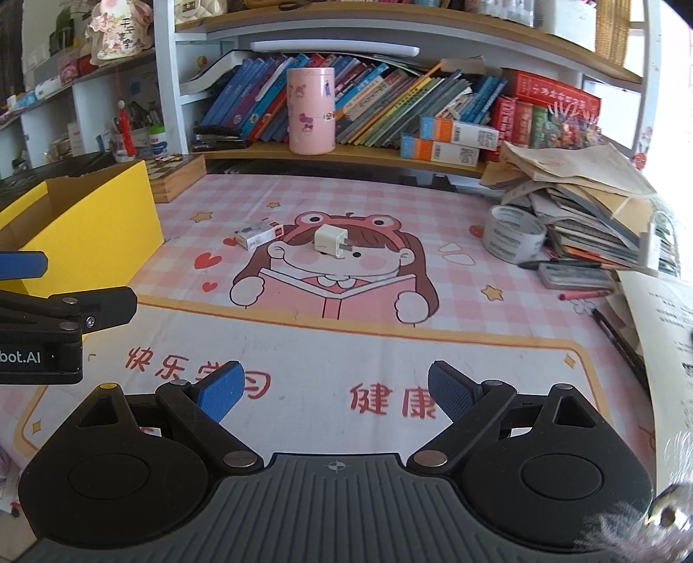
The actual distance between point (x=149, y=491) and point (x=208, y=219) is close to 44 centimetres.
Between point (x=346, y=248) and point (x=61, y=343), the one closer to the camera is point (x=61, y=343).
Point (x=149, y=491) sits 4 centimetres from the camera.
From where the picture was taken, point (x=584, y=266) is about 33 centimetres away.
By my estimate, point (x=287, y=160) is 61 centimetres from the camera.
Between point (x=400, y=398) and point (x=208, y=219), the nearer to the camera turns out to be point (x=400, y=398).
